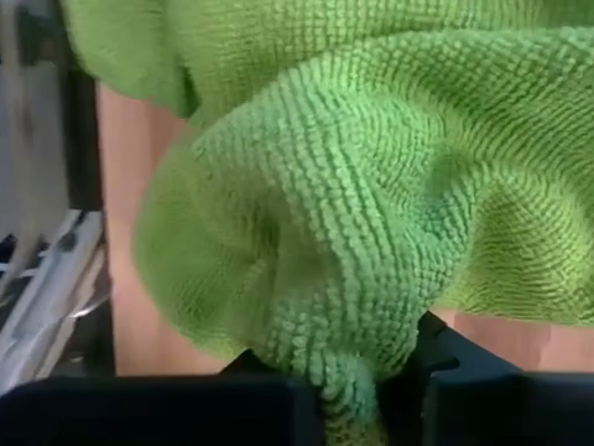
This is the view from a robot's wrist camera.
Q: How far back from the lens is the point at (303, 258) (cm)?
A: Estimated at 7.6cm.
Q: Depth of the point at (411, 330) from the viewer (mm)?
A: Estimated at 71mm.
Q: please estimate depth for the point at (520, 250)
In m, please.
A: Maybe 0.097m.
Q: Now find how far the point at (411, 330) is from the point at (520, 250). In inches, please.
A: Just about 1.8in.
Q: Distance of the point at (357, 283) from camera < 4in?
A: yes
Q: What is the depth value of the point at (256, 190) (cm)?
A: 8.0cm from the camera.
